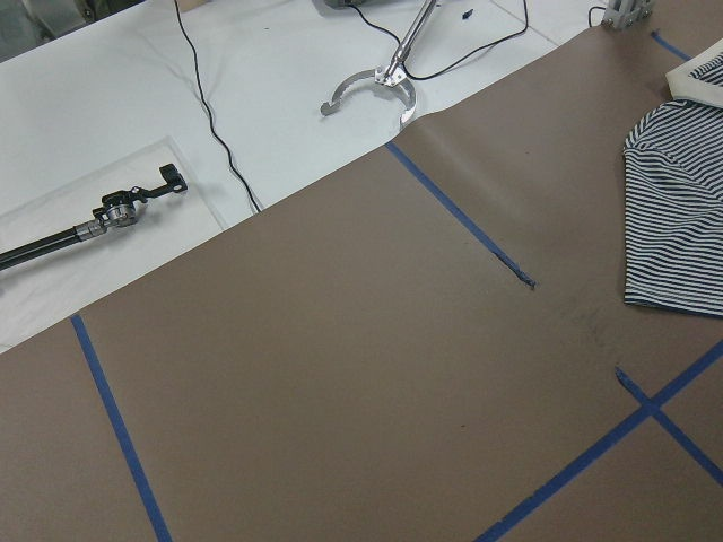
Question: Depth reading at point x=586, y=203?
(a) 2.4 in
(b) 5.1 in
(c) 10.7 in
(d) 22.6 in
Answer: (d) 22.6 in

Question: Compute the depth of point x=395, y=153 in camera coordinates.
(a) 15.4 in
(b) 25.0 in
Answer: (b) 25.0 in

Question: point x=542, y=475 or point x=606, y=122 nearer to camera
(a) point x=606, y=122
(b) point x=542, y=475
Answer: (b) point x=542, y=475

